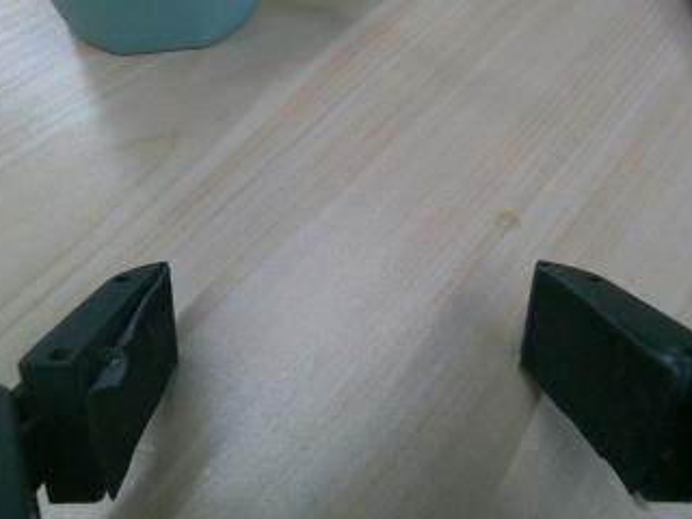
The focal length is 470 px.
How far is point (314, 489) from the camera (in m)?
0.09
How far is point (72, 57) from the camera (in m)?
0.15
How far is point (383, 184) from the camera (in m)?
0.13
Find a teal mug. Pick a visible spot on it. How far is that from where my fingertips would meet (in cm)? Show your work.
Where the fingertips would meet: pixel (345, 290), depth ≈ 11.4 cm
Teal mug: pixel (124, 27), depth ≈ 14.2 cm
Forward = object depth − fingertip depth = 14.2 − 11.4 = 2.8 cm
Right of the fingertips ≈ -6.5 cm
Down from the fingertips ≈ -7.9 cm
Straight-line distance = √(forward² + right² + down²) = √(2.8² + (-6.5)² + (-7.9)²) = 10.6 cm
